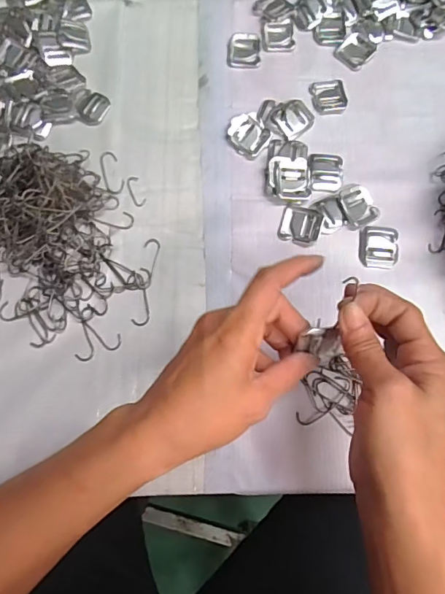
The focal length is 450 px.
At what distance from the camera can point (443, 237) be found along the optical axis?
385 millimetres

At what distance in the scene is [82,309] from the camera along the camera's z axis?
1.190 feet

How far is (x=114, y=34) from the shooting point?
44.1cm

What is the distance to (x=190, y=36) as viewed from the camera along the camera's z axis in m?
0.441

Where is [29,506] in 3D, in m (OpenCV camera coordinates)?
(-0.101, 0.109, 0.234)

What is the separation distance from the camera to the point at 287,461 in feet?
1.114

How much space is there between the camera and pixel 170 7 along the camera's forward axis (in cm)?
45.1

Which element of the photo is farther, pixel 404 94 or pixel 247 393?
pixel 404 94

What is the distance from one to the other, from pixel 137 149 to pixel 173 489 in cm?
28.7

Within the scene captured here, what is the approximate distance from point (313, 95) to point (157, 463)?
0.355m

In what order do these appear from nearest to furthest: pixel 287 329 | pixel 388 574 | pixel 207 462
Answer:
pixel 388 574 < pixel 287 329 < pixel 207 462

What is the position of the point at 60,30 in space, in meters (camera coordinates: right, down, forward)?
(-0.157, -0.257, 0.434)

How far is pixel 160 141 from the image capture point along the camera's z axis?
409 millimetres

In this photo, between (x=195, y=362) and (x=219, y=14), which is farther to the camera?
(x=219, y=14)

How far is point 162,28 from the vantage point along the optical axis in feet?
1.455

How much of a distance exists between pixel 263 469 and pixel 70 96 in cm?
36.6

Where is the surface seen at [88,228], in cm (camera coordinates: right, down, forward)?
(-11.3, -5.8, 38.0)

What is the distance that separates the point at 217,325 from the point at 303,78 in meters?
0.297

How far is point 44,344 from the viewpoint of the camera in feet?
1.160

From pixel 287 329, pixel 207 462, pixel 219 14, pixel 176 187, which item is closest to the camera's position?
pixel 287 329

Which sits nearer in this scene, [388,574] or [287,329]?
[388,574]

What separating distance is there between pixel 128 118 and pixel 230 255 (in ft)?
0.543

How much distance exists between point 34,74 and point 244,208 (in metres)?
0.234
